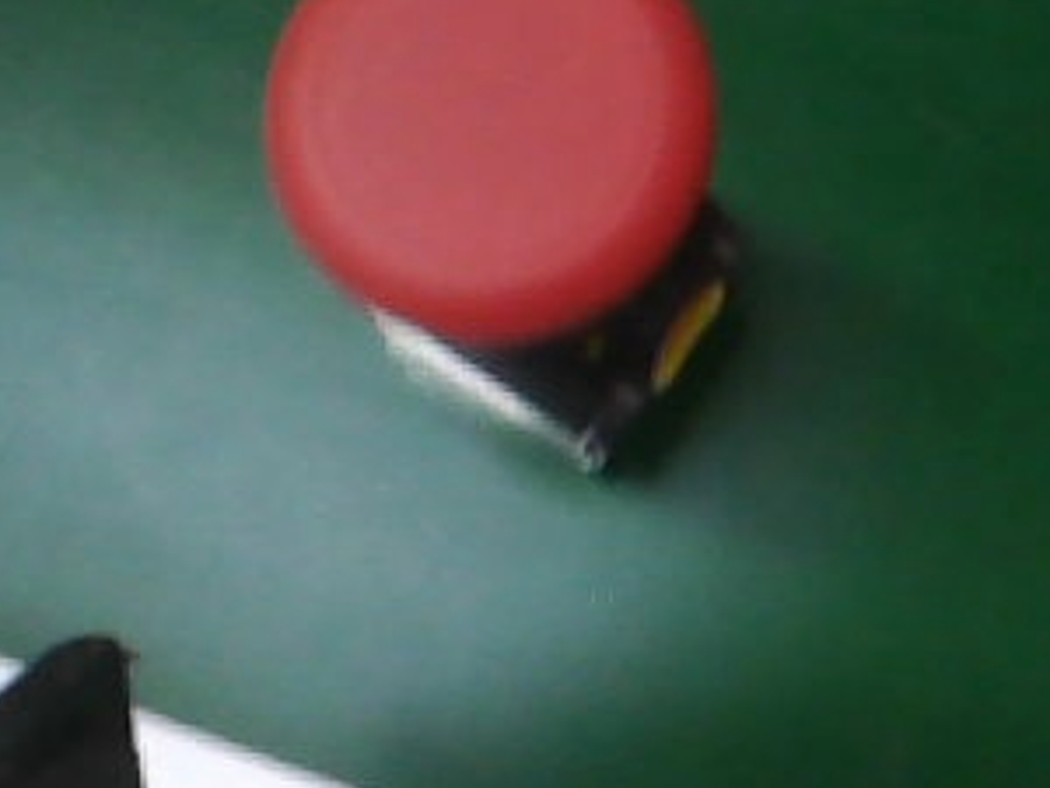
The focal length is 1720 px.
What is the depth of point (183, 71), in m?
0.22
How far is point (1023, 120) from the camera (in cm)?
22.4
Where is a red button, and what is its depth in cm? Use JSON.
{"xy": [495, 85], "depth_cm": 14.0}
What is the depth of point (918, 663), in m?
0.21
